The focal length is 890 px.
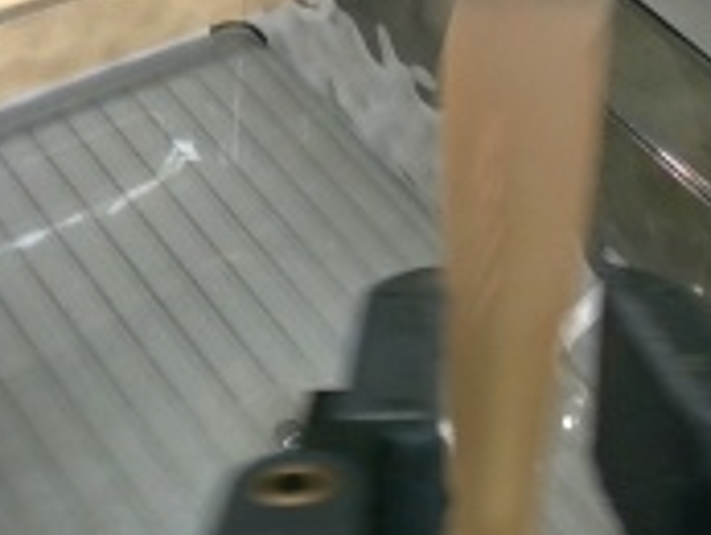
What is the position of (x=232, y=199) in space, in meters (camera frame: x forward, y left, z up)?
(0.255, 0.034, 0.019)

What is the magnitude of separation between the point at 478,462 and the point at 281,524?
2.6 centimetres

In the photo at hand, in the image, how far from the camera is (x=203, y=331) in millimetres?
229

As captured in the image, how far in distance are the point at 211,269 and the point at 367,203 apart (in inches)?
1.97

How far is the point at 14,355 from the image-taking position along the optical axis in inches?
8.60

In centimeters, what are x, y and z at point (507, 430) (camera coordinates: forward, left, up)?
(8.5, -1.5, -1.6)

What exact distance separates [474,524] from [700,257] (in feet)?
0.395

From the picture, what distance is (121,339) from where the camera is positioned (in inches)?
8.84

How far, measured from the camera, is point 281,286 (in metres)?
0.240

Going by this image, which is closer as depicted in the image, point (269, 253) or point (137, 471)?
point (137, 471)

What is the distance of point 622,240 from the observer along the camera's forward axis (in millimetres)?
201

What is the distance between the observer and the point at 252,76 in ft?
0.932

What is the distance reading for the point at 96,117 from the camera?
10.47 inches

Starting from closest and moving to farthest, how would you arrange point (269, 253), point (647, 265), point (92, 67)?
point (647, 265) < point (269, 253) < point (92, 67)

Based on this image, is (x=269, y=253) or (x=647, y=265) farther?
(x=269, y=253)

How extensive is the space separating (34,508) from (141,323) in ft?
0.167

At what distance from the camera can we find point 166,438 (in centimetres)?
21.1
